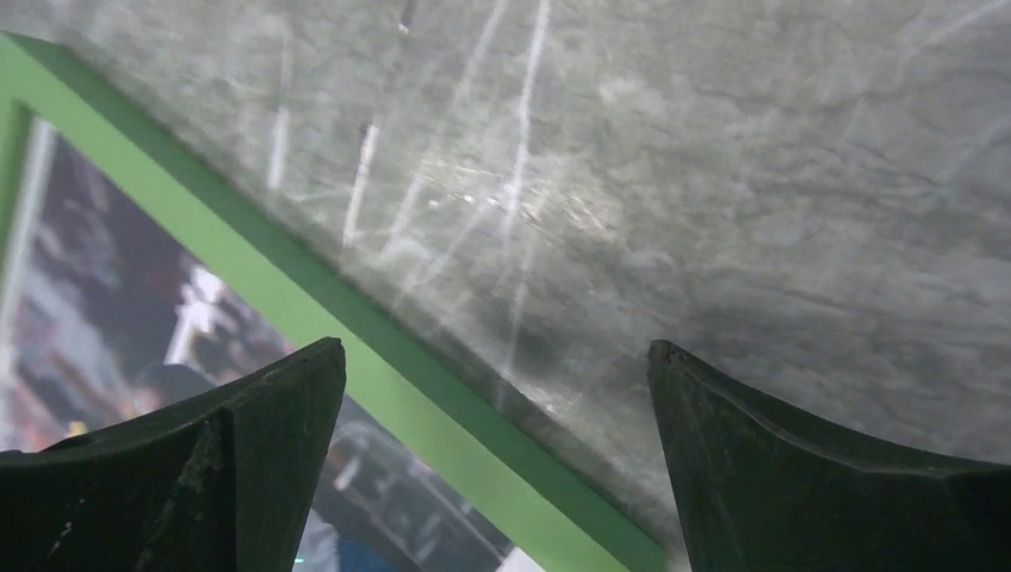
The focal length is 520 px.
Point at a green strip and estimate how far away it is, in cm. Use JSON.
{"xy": [525, 491], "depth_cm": 15.6}
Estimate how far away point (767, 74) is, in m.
0.13
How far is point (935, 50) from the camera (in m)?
0.12
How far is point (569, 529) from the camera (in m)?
0.15
